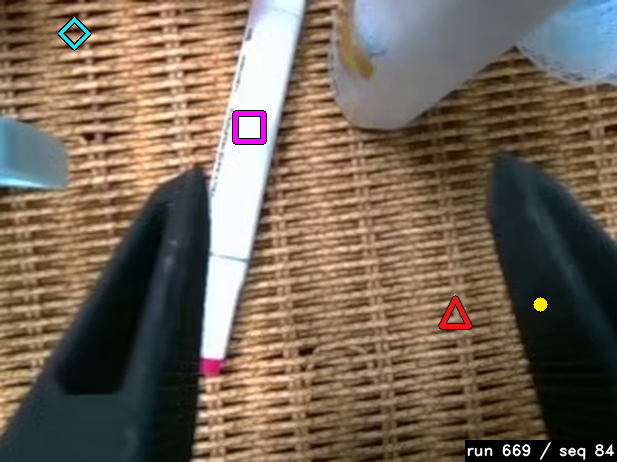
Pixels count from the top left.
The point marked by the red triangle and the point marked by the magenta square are 9.4 cm apart.
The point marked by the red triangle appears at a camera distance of 22.7 cm.
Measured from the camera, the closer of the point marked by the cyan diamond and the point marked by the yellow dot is the point marked by the yellow dot.
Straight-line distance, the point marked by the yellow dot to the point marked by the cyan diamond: 18.3 cm.
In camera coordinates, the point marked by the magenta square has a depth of 21.7 cm.
